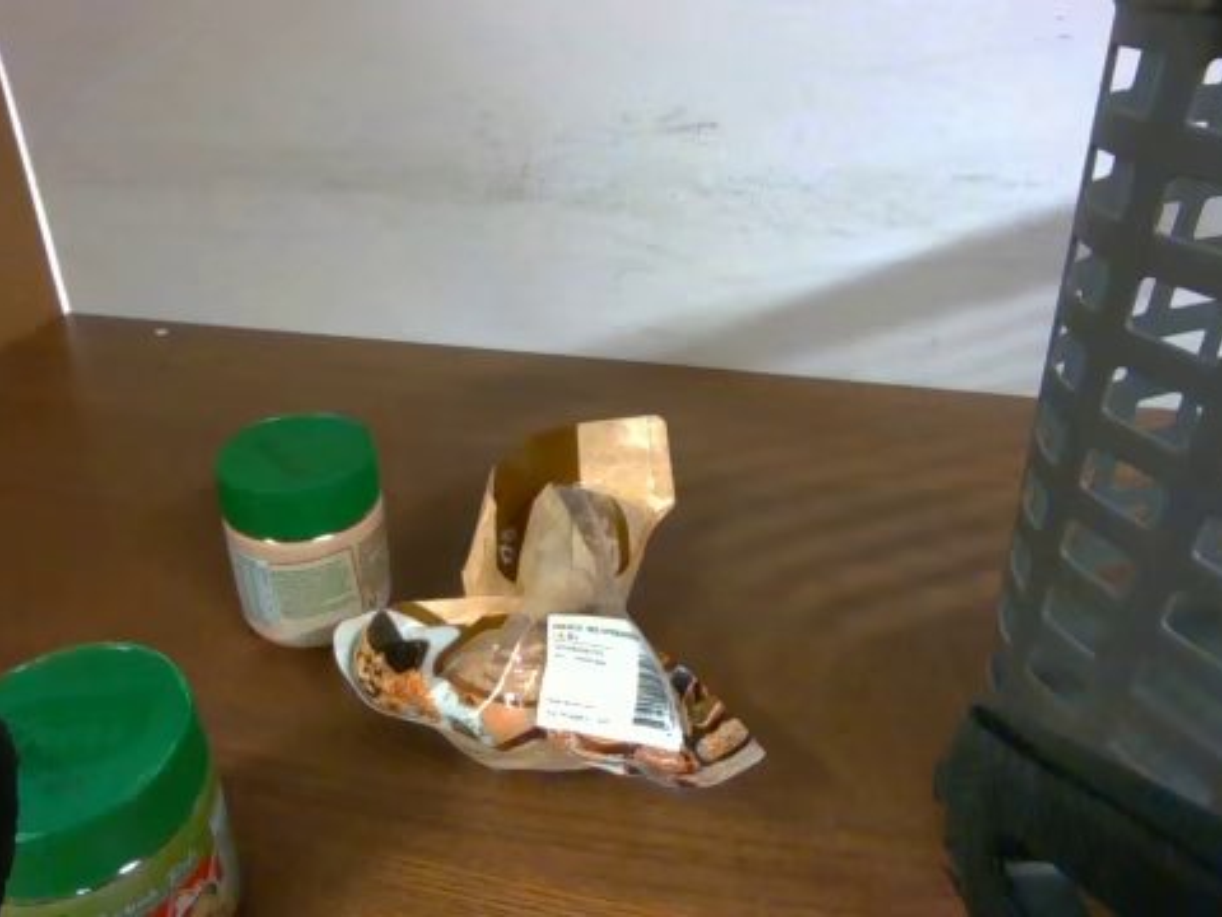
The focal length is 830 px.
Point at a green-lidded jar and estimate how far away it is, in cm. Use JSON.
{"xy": [296, 469], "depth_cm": 33.4}
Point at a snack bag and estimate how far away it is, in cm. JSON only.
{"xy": [520, 666], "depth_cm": 27.7}
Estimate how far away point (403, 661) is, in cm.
28.1
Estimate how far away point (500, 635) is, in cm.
28.9
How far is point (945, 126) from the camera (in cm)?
51.1
